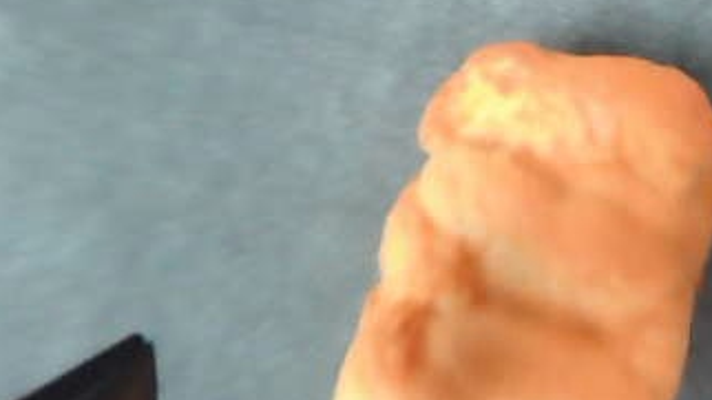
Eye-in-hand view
<question>In camera terms, does the TCP go up or down to point at the bread?</question>
<answer>That's a move down.</answer>
<question>how far left or right do the fingers have to go to be in line with the bread</question>
<answer>0.005 meters right.</answer>
<question>Distance from the jaw tips to the bread along the approach axis?</question>
<answer>Around 0.029 meters forward.</answer>
